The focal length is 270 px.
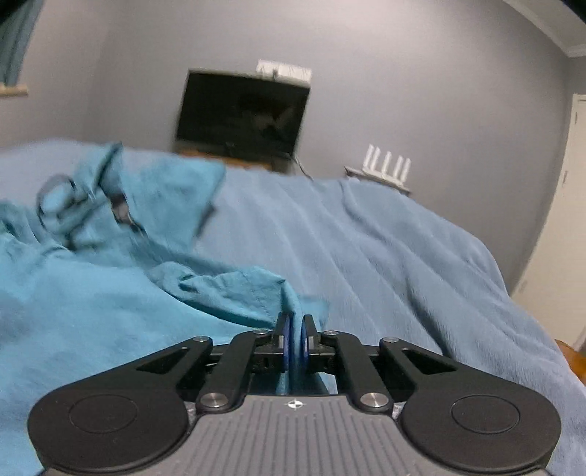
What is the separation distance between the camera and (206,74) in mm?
1450

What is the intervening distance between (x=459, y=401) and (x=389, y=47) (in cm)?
217.6

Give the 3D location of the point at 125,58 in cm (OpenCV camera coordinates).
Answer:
(-137.6, -168.1, 150.6)

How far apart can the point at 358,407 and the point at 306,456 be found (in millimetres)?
20

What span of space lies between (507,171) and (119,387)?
8.291 ft

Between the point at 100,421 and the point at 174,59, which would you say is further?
the point at 174,59

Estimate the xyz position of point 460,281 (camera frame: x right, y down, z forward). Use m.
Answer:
(0.269, 0.036, 0.366)

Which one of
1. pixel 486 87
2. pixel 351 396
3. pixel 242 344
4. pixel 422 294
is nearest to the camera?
pixel 351 396

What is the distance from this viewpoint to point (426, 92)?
151.1 cm

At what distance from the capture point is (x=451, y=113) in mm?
1540

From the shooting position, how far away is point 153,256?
0.273 metres

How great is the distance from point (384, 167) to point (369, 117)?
362mm

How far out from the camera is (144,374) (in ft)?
0.206

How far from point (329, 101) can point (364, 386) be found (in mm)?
1905

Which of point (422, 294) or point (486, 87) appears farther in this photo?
point (486, 87)

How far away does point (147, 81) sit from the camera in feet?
5.203

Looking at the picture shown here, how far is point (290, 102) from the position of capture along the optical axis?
4.969 feet

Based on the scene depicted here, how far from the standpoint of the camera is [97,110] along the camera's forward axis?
1.658 metres

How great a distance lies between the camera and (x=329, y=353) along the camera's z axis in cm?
9.5

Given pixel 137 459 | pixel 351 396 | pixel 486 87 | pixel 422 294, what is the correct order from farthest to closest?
pixel 486 87
pixel 422 294
pixel 351 396
pixel 137 459

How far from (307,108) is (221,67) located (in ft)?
2.313

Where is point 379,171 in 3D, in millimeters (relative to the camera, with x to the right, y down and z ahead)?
(622, -589, 1732)

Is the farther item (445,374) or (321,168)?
(321,168)
